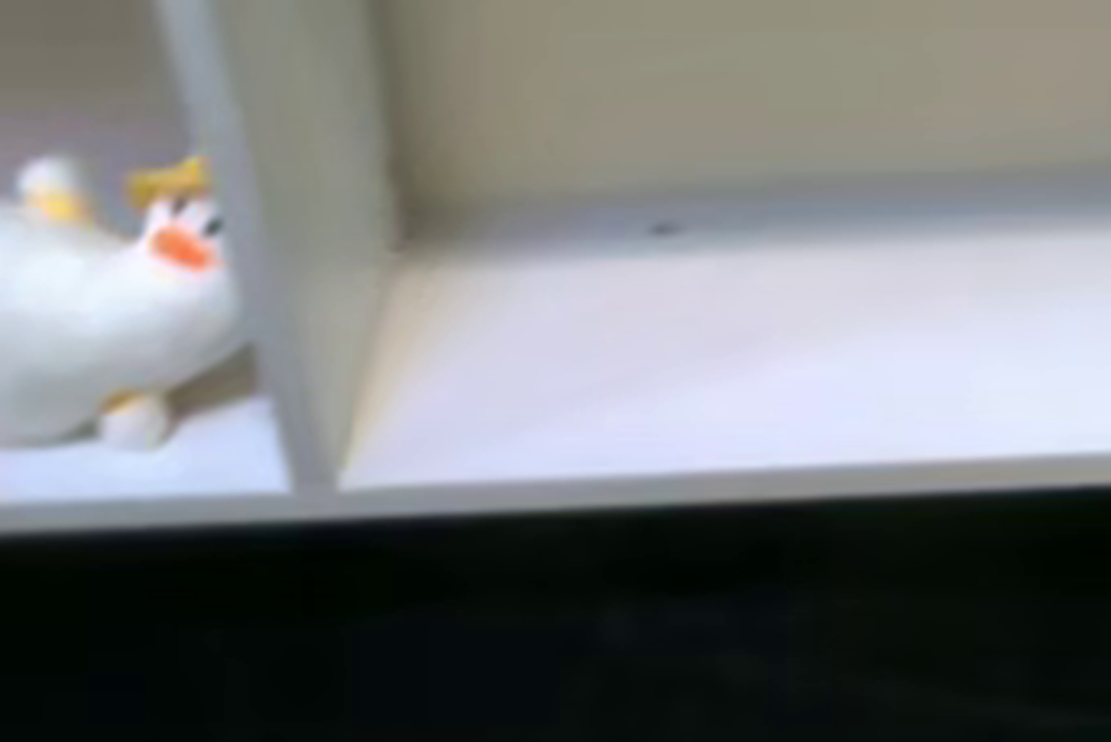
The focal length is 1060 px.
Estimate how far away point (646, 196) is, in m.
0.457
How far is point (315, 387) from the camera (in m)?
0.314
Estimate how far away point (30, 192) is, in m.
0.337
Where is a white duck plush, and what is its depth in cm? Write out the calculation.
Position in the image: (76, 319)
Edges: (1, 200), (11, 446)
Apparent size = sqrt((11 - 1)**2 + (446 - 200)**2) = 246 px
Actual size ~ 7.8 cm
Distance from the camera = focal length * actual size / apparent size = 1060 * 7.8 / 246 = 33.6 cm
